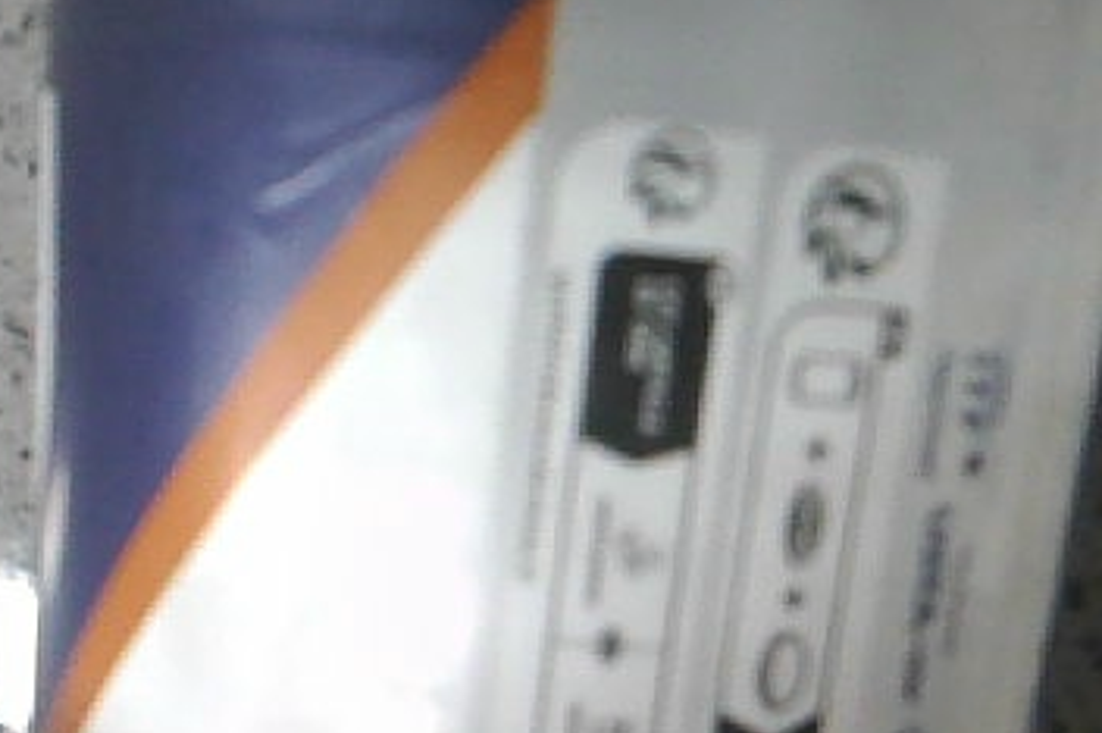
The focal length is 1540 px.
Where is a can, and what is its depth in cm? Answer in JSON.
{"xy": [583, 280], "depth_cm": 7.5}
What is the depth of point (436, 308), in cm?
7.5
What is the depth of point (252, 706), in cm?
8.1
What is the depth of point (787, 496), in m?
0.080
